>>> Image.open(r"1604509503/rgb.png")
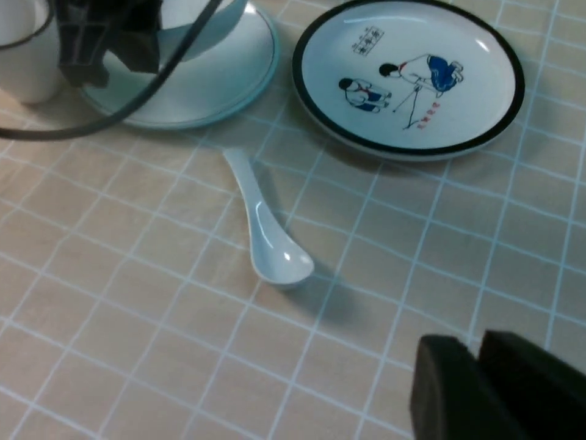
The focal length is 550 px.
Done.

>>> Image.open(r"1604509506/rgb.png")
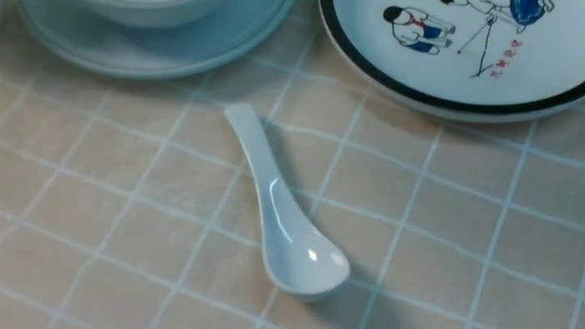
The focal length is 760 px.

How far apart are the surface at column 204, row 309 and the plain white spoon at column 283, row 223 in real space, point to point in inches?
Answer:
2.5 in.
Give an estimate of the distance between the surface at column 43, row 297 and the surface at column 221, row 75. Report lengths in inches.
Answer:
6.8 in.
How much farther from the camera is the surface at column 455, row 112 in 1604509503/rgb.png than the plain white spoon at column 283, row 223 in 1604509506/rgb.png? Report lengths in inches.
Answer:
2.6 in.
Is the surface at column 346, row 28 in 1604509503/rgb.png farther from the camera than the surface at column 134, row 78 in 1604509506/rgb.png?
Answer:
Yep.
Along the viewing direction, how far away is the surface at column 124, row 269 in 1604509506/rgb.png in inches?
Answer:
15.7 in.
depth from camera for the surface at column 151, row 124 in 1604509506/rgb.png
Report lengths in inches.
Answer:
17.8 in.
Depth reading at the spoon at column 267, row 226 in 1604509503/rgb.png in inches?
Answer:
16.4 in.
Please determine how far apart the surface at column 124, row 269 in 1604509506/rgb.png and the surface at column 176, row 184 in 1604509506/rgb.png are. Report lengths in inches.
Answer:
2.3 in.
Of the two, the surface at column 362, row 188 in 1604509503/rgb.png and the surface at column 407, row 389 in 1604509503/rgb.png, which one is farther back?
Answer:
The surface at column 362, row 188 in 1604509503/rgb.png.
